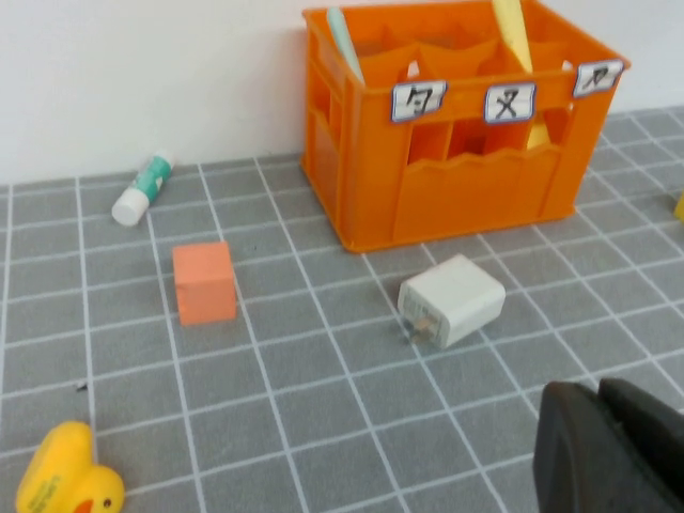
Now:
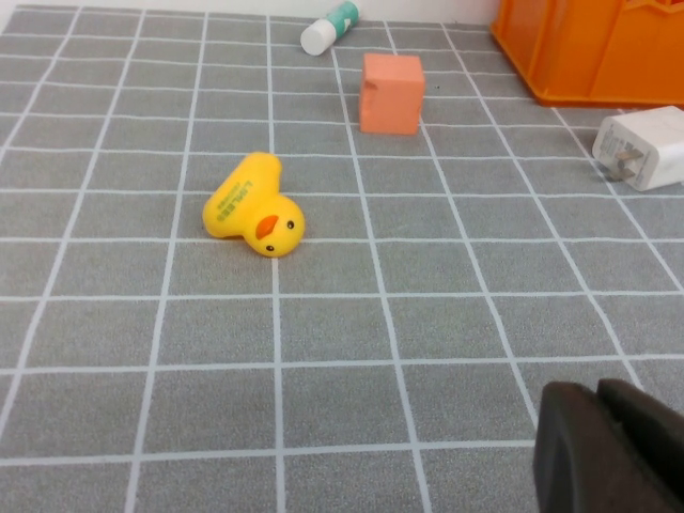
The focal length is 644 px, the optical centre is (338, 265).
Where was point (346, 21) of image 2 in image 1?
[158, 181]
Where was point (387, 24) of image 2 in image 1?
[201, 167]
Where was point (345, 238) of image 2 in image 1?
[170, 479]
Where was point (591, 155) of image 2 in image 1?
[397, 311]
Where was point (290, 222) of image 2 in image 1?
[106, 501]
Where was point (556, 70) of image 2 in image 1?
[358, 226]
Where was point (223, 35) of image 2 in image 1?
[31, 216]
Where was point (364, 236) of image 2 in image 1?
[189, 471]
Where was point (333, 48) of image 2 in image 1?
[149, 212]
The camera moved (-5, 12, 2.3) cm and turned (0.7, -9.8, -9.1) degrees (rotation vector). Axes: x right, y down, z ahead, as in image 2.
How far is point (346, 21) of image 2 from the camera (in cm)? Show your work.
In image 1: (158, 181)
Lens distortion: small
With the camera's turn undone = (158, 181) rotated by (-0.7, 9.8, 9.1) degrees = (286, 173)
Shift in y = 173 − 21 = 152 px
Pixels from centre = 173 − 265 = -92 px
Depth = (focal length × move down − pixels from centre × move ahead) / shift = (644 × 12 − (-92) × 2.3) / 152 = (7728 − (-211.6)) / 152 = 7939.6 / 152 = 52.2 cm
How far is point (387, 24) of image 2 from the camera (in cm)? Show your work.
In image 1: (201, 167)
Lens distortion: small
With the camera's turn undone = (201, 167) rotated by (-0.7, 9.8, 9.1) degrees = (329, 165)
Shift in y = 165 − 24 = 141 px
Pixels from centre = 165 − 265 = -100 px
Depth = (focal length × move down − pixels from centre × move ahead) / shift = (644 × 12 − (-100) × 2.3) / 141 = (7728 − (-230)) / 141 = 7958 / 141 = 56.4 cm
